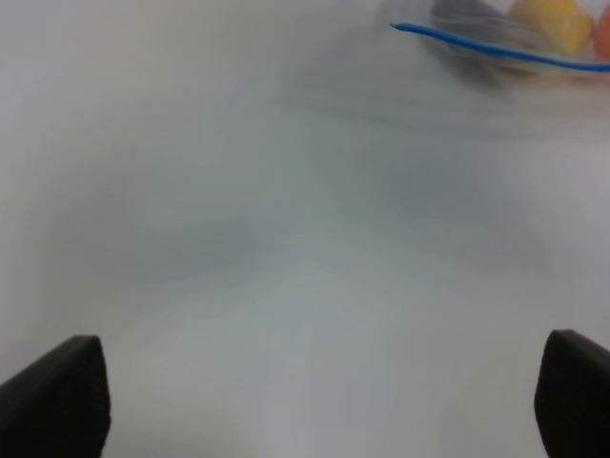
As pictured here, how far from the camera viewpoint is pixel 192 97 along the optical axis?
39.7 centimetres

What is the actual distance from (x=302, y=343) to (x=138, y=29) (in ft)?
0.84

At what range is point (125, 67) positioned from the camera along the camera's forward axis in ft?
1.33

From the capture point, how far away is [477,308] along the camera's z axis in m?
0.34

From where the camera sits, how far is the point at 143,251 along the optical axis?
0.35 m

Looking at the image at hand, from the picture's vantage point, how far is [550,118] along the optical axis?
41.9cm

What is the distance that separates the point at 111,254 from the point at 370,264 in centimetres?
15.5

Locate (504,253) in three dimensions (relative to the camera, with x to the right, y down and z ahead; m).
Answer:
(0.124, 0.017, 0.360)

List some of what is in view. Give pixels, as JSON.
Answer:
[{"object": "bag", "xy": [515, 32]}]

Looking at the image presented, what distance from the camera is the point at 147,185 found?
367 millimetres

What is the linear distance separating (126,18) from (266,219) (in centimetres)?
19.0

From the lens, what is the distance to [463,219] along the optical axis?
0.37 metres

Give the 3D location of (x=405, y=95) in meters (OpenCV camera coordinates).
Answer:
(0.072, -0.092, 0.414)

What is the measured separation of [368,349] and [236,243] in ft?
0.33

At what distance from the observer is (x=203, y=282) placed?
1.120ft
